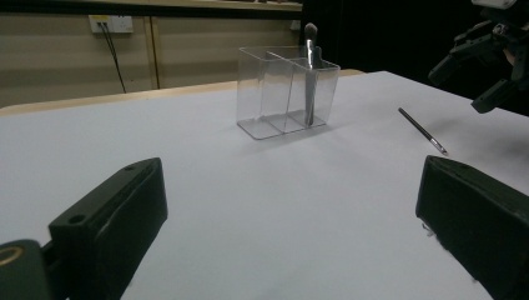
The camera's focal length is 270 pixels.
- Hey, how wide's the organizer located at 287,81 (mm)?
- Approx. 130 millimeters.
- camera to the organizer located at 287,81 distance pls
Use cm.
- Approx. 31.6 centimeters.
